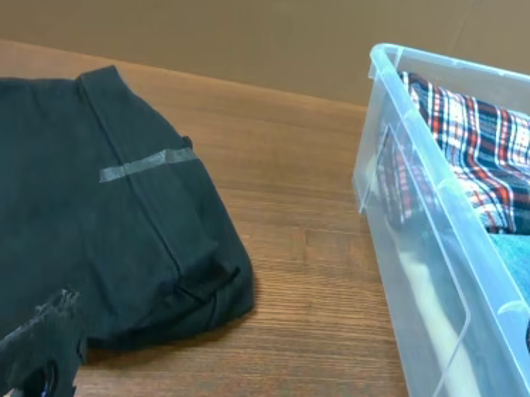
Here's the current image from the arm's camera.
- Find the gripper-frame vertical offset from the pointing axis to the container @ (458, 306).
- Down 9.3 cm.
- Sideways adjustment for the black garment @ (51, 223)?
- Left 15.6 cm.
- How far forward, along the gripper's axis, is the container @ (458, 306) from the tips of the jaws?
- 9.6 cm.
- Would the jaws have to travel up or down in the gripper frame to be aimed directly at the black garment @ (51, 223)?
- Down.
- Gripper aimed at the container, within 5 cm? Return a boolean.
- False
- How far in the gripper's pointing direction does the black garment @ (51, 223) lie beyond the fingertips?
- 15.8 cm.
